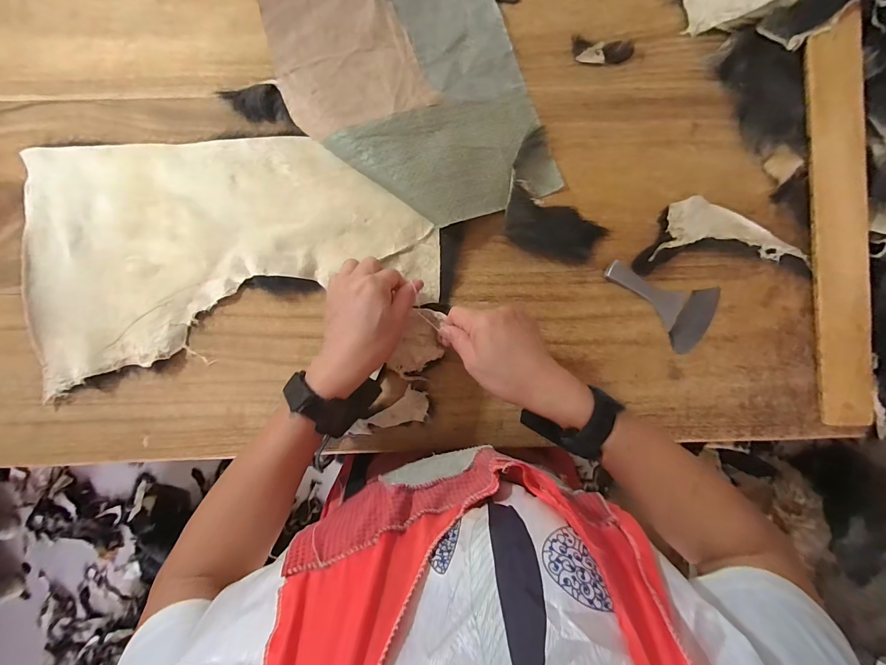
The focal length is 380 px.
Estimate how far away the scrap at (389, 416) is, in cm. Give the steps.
Opposite edges: (353, 435), (417, 390)
Physical span: about 9.2 cm
Span in pixels = sqrt((417 - 353)^2 + (435 - 390)^2) = 78 px
Distance = focal length * physical span / span in pixels = 380 * 9.2 / 78 = 44.8 cm
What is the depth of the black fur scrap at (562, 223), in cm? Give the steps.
Opposite edges: (518, 148), (589, 259)
Physical span: about 15.5 cm
Span in pixels = sqrt((589 - 518)^2 + (259 - 148)^2) = 132 px
Distance = focal length * physical span / span in pixels = 380 * 15.5 / 132 = 44.6 cm
